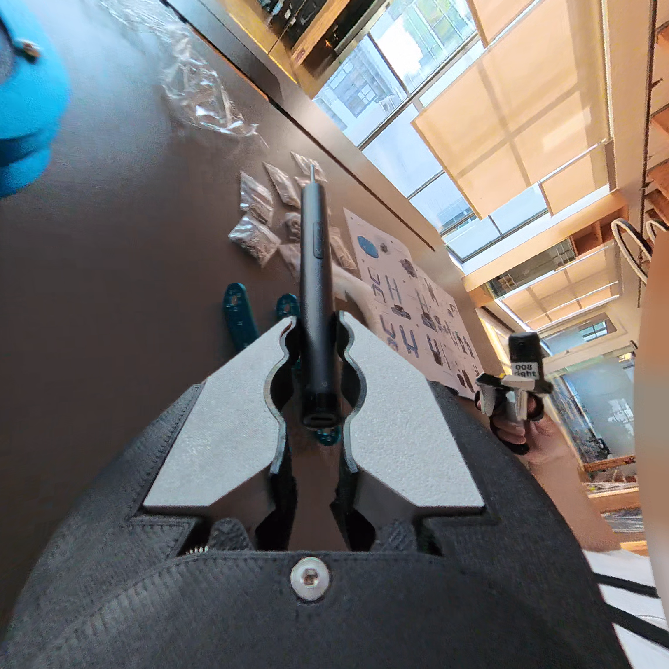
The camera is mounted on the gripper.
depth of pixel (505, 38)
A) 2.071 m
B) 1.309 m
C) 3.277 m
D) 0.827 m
C)
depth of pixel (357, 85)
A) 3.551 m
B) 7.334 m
A)
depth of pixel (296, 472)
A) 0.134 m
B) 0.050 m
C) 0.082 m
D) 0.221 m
D)
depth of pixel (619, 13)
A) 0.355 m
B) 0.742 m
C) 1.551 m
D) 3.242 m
D)
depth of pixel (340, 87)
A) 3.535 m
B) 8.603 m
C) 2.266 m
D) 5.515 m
A)
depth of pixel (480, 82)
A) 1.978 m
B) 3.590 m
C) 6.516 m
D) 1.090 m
B)
